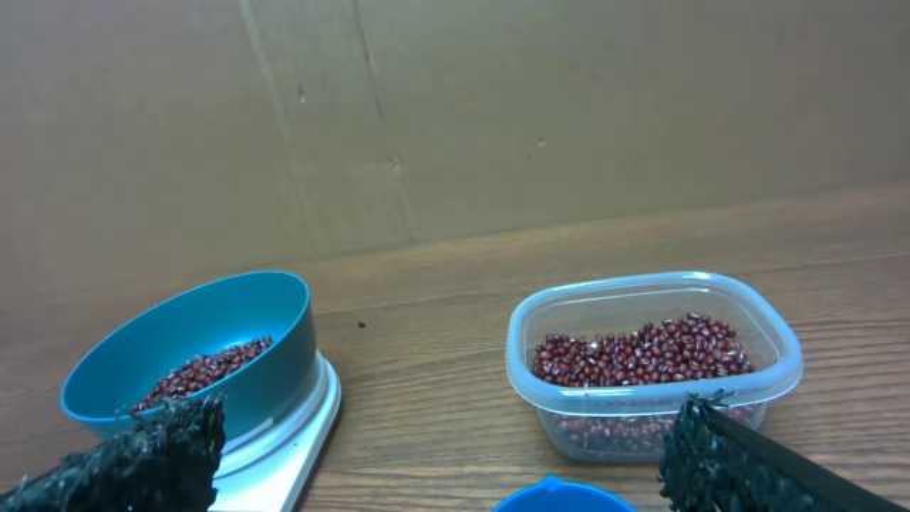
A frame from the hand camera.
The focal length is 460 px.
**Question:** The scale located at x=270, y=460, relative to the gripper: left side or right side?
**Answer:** Left, no doubt.

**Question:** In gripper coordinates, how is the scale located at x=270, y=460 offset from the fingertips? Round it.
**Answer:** You'd move 12 cm left, 18 cm down and 15 cm forward.

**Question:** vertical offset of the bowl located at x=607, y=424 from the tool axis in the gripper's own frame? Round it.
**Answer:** The up/down move of the end effector in its own frame that lines it up with the bowl located at x=607, y=424 is 12 cm down.

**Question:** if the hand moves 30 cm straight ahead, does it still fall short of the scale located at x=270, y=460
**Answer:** no

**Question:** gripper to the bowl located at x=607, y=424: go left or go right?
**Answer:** For the bowl located at x=607, y=424, it's right.

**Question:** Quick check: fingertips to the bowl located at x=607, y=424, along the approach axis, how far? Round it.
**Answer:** 12 cm in the pointing direction.

